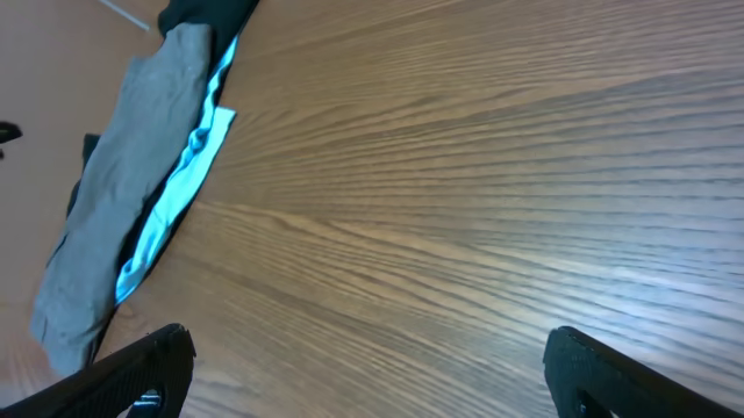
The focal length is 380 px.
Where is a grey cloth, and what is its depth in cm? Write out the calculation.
Location: (164, 87)
Edges: (48, 356), (192, 24)
Size in pixels = √((192 − 48)² + (356 − 24)²) = 362 px
Real size ≈ 53.6 cm
Depth = focal length × real size / size in pixels = 380 × 53.6 / 362 = 56.3 cm
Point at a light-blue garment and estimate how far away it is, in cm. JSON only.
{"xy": [187, 178], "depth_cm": 50.3}
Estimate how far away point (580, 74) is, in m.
0.253
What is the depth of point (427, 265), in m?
0.275
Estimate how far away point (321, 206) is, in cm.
35.5
